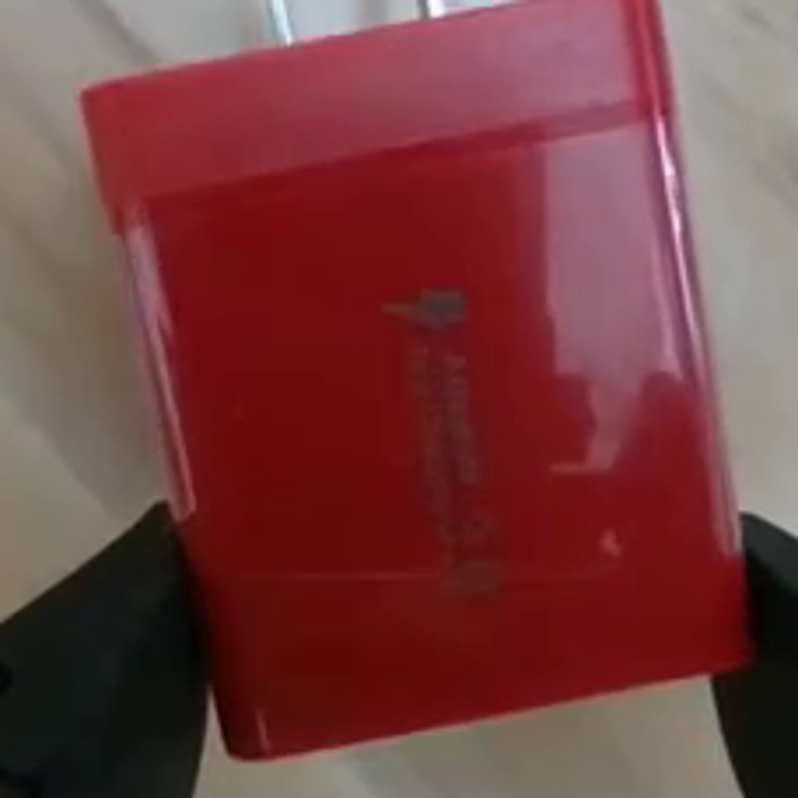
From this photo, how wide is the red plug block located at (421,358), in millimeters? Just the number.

42

